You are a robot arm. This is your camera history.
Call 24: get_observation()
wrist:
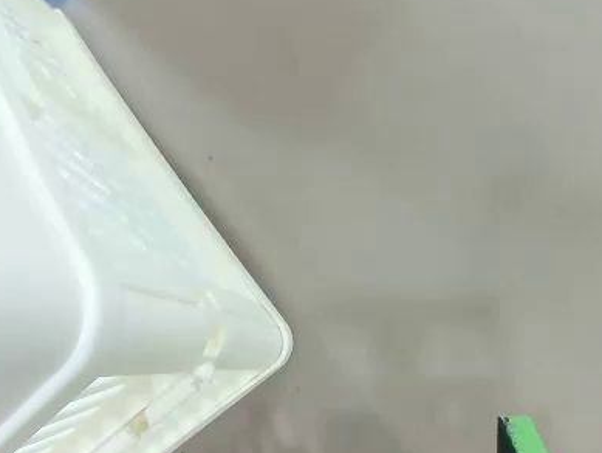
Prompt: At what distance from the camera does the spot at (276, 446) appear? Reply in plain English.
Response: The spot at (276, 446) lies at roughly 23.0 cm from the camera.

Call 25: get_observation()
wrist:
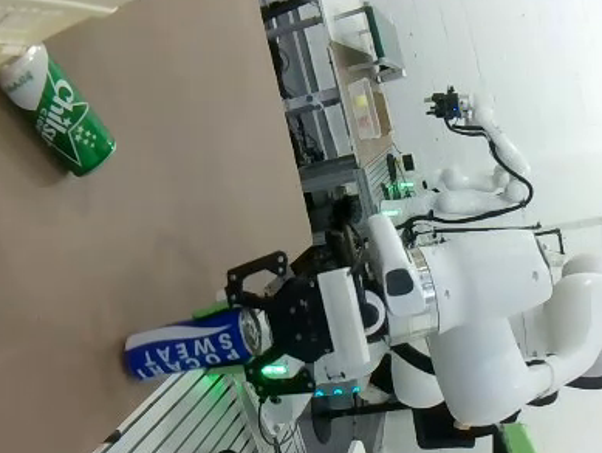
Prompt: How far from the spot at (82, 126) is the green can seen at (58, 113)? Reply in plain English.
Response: In the real scene, the green can seen at (58, 113) and the spot at (82, 126) are separated by 3.1 cm, point to point.

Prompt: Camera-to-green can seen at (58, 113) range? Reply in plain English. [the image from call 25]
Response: Along the camera's viewing axis, the green can seen at (58, 113) is 48.9 cm out.

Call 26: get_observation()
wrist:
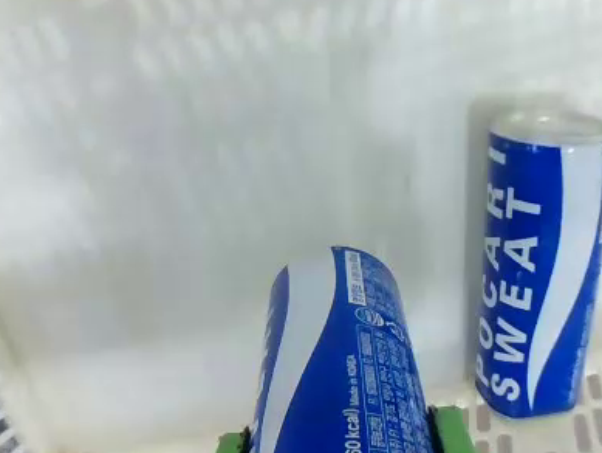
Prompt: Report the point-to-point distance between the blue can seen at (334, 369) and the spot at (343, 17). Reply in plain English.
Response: The blue can seen at (334, 369) and the spot at (343, 17) are 14.7 cm apart.

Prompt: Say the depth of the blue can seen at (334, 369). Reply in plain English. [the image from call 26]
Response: In camera coordinates, the blue can seen at (334, 369) has a depth of 13.2 cm.

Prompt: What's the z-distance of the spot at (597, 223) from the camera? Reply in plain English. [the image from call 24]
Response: The distance from the camera to the spot at (597, 223) is 24.4 cm.

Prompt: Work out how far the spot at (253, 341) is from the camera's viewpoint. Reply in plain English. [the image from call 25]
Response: The z-distance from the camera to the spot at (253, 341) is 52.2 cm.

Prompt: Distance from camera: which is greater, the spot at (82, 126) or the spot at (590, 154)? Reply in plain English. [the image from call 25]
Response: For the spot at (82, 126) versus the spot at (590, 154), the deeper object is the spot at (590, 154).

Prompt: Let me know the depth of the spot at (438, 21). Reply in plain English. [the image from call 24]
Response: From the lens, the spot at (438, 21) is about 28.0 cm away.

